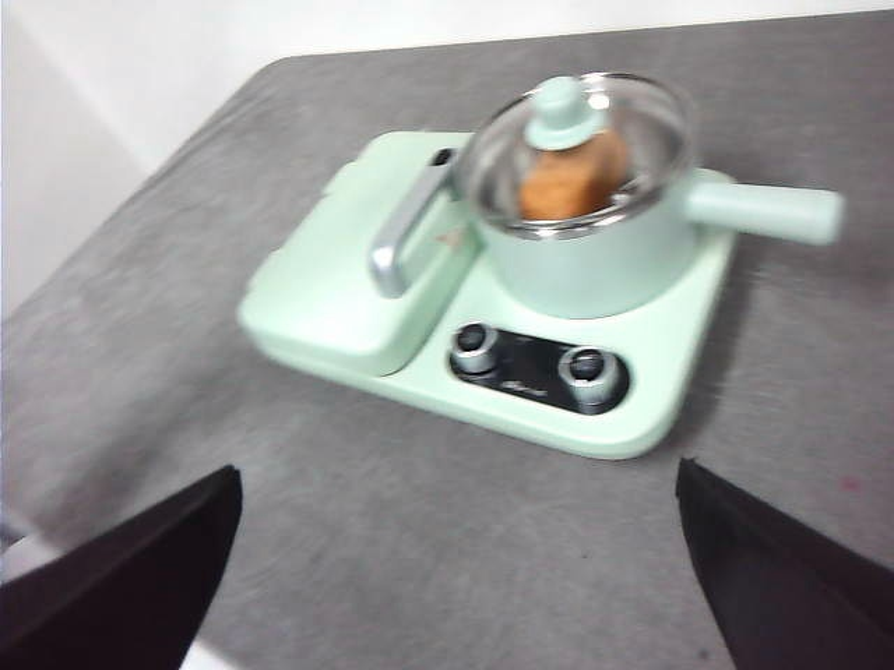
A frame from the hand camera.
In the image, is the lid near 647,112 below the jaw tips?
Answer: No.
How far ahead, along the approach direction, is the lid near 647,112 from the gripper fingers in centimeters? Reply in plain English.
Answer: 35.3 cm more.
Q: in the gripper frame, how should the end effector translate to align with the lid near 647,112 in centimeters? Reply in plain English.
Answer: Move 12.9 cm to the right and 5.6 cm up.
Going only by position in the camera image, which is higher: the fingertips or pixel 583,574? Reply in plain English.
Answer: In the camera image, the fingertips appear higher than pixel 583,574.
